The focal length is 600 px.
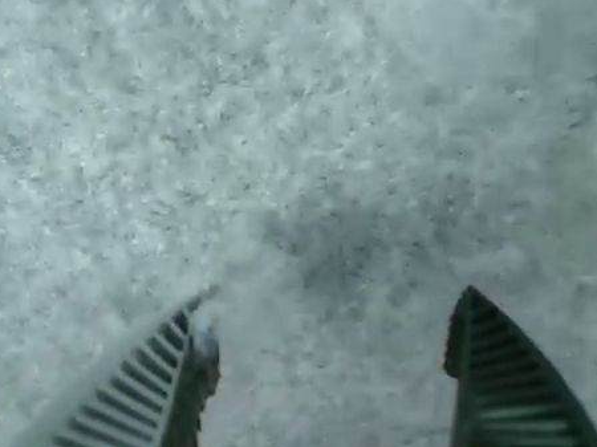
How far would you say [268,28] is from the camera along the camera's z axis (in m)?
0.131

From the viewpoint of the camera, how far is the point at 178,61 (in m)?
0.133

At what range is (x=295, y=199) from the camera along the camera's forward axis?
0.494 ft

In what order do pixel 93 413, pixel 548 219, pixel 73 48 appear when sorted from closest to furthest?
pixel 93 413 → pixel 73 48 → pixel 548 219

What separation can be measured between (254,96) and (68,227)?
0.192 feet

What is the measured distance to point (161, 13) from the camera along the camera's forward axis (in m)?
0.128

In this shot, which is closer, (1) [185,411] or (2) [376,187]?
(1) [185,411]

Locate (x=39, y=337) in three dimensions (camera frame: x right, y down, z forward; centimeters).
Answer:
(-7.2, 3.2, 16.5)

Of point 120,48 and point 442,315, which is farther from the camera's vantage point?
point 442,315

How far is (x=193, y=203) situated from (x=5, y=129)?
0.154 feet

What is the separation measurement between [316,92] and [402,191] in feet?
0.110

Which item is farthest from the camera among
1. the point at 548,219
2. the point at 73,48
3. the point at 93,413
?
the point at 548,219

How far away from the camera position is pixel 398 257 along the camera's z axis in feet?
0.523

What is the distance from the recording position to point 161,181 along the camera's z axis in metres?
0.146

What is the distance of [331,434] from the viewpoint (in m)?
0.188

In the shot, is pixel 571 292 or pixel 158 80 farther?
pixel 571 292

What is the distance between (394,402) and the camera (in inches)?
7.22

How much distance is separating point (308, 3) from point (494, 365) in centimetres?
8.2

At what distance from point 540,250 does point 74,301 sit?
12.5 cm

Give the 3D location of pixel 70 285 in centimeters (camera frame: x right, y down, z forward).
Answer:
(-6.1, 1.7, 15.8)

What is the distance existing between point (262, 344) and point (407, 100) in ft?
0.259

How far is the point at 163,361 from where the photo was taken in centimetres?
10.3

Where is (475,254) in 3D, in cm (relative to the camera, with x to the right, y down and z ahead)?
(4.6, 0.8, 16.0)
